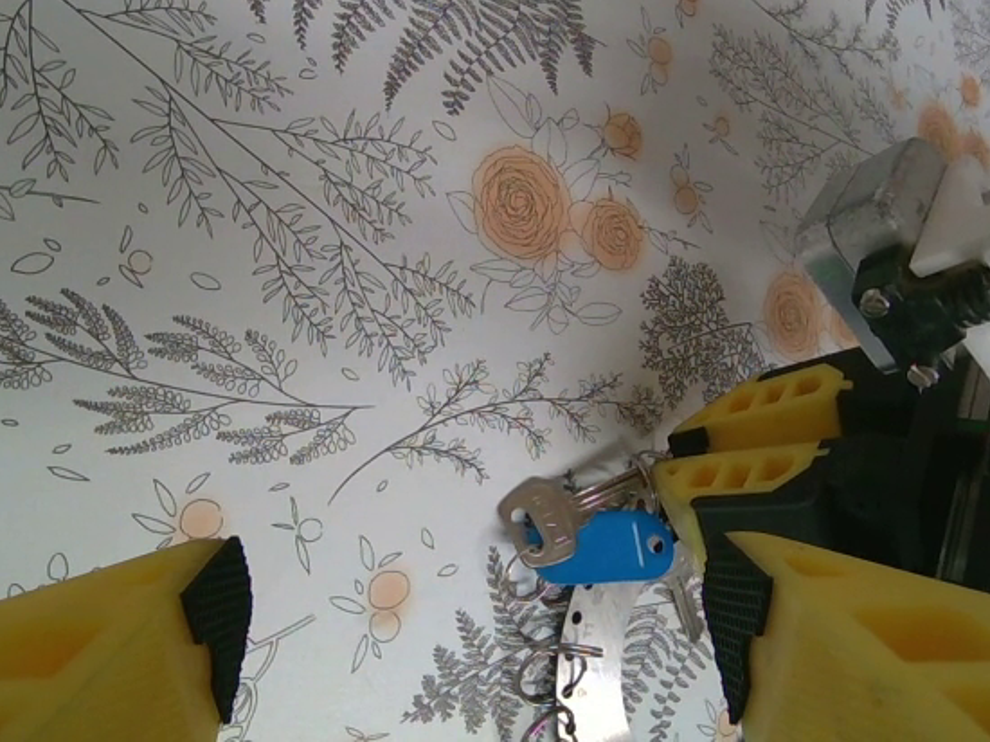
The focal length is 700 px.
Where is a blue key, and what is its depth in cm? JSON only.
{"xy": [623, 544], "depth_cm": 22.1}
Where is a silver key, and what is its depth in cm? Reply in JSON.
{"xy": [535, 503], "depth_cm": 22.3}
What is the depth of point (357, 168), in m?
0.211
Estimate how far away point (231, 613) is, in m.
0.088
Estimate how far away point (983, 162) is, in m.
0.411
